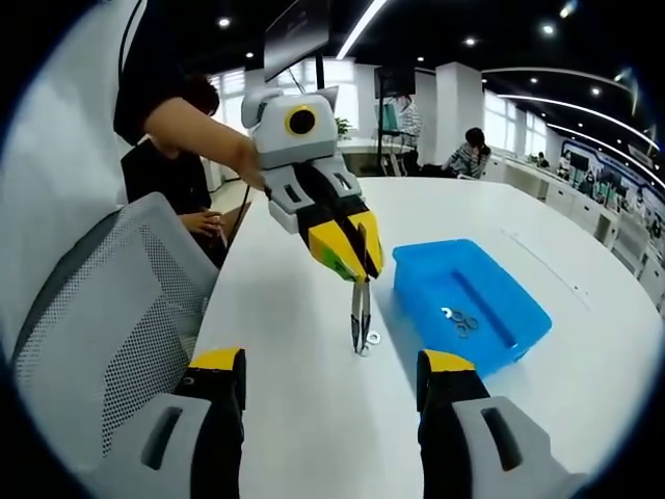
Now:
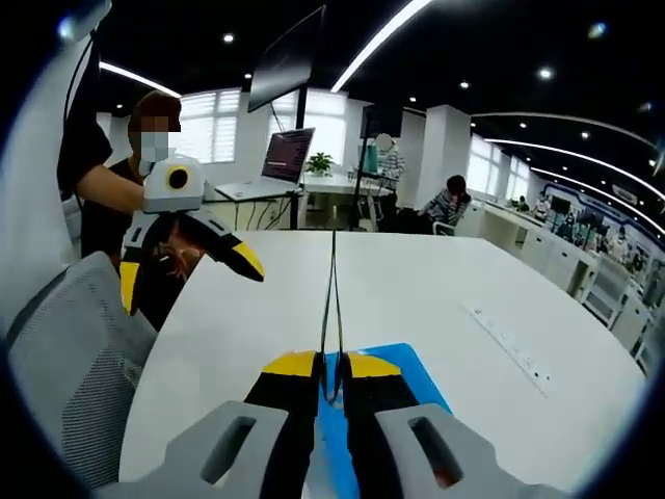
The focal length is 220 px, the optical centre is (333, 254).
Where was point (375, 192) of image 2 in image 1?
[397, 150]
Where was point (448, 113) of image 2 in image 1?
[458, 70]
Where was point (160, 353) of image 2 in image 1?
[224, 286]
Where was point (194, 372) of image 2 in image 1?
[266, 293]
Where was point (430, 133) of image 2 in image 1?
[443, 91]
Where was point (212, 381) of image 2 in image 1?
[287, 296]
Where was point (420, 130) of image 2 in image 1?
[432, 89]
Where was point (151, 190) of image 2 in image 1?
moved
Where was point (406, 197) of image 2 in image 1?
[427, 154]
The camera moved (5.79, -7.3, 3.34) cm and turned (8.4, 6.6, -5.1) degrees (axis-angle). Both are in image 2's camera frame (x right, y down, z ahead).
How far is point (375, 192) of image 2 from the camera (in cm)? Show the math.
Same point in image 1: (397, 150)
Lens distortion: too large to triangulate
Depth by eye ≈ 220.6 cm
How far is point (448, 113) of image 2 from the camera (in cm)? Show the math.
Same point in image 1: (458, 70)
Lens distortion: too large to triangulate
Depth by eye ≈ 320.7 cm
